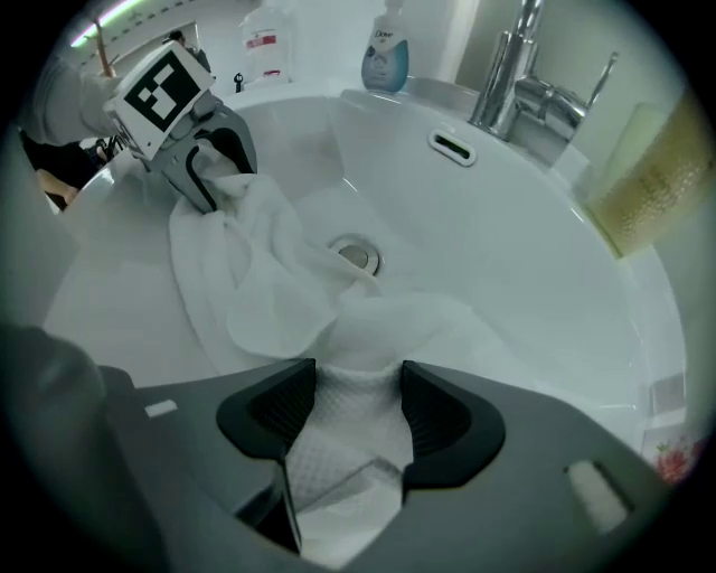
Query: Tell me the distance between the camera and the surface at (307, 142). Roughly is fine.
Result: 24 centimetres.
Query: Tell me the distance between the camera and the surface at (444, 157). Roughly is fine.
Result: 12 centimetres.
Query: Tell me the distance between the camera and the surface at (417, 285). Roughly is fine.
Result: 17 centimetres.
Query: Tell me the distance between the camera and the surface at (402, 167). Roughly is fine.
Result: 16 centimetres.
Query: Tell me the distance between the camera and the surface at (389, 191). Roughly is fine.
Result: 19 centimetres.
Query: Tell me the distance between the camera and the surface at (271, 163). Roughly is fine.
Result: 23 centimetres.
